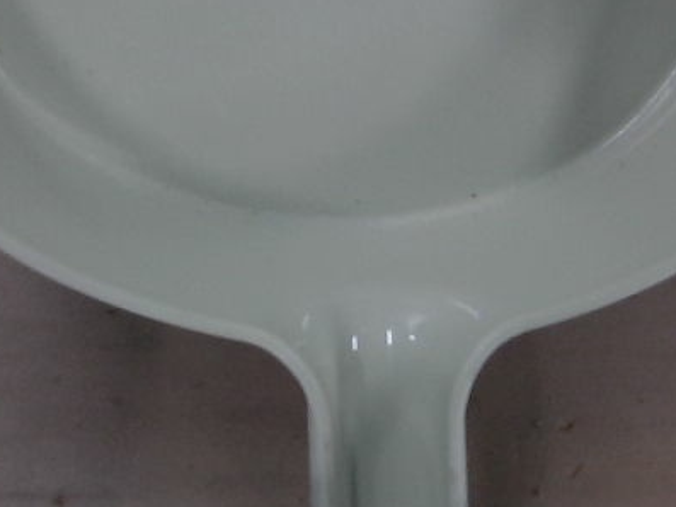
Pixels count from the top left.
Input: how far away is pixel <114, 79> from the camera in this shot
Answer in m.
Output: Roughly 0.197 m from the viewpoint.
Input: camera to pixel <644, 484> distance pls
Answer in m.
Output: The depth is 0.229 m.
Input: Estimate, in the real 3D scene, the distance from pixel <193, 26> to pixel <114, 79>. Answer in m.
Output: ~0.023 m
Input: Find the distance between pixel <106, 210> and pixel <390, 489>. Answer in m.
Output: Around 0.091 m, point to point.
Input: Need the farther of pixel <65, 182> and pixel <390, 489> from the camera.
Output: Pixel <65, 182> lies farther out.
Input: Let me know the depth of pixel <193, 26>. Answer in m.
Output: Depth: 0.197 m.
